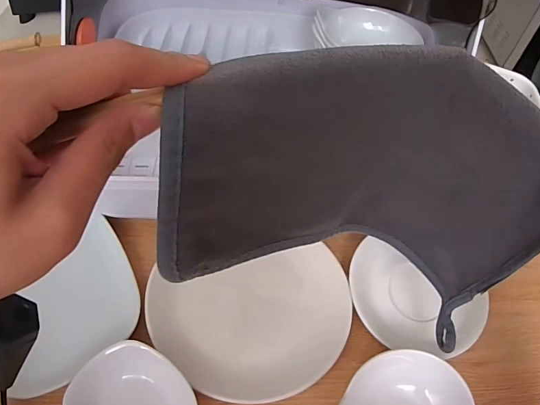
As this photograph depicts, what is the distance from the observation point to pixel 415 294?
0.38 meters

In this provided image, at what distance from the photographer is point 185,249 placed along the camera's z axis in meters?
0.19

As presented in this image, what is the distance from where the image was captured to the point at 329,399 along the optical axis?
31.8 cm

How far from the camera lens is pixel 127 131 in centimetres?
15.1

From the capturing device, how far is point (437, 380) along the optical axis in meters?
0.29

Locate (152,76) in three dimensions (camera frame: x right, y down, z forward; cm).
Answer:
(-4.2, -4.5, 14.2)

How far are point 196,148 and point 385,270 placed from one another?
0.898 ft

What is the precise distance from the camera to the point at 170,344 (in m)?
0.32

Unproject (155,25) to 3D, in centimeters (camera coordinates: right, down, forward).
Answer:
(-15.1, -22.8, 49.5)

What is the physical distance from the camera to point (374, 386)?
28.8 centimetres

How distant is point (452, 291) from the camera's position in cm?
30.3

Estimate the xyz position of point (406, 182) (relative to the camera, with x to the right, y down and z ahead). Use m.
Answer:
(0.085, -0.014, 0.253)

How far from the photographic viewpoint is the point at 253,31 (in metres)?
0.50
